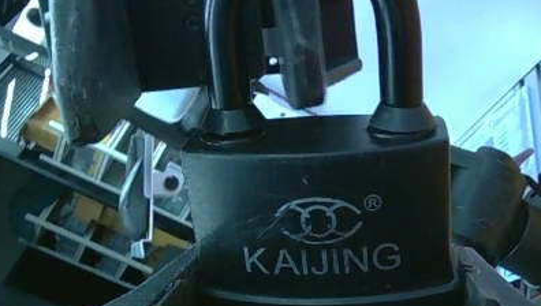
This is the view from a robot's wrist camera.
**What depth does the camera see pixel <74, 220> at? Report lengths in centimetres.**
~486.7 cm

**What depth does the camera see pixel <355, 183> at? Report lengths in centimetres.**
~10.7 cm

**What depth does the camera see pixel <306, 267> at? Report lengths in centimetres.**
~11.3 cm

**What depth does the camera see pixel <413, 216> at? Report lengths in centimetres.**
~10.9 cm

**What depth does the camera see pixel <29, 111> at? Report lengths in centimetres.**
~470.3 cm

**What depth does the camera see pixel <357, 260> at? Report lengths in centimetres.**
~11.1 cm

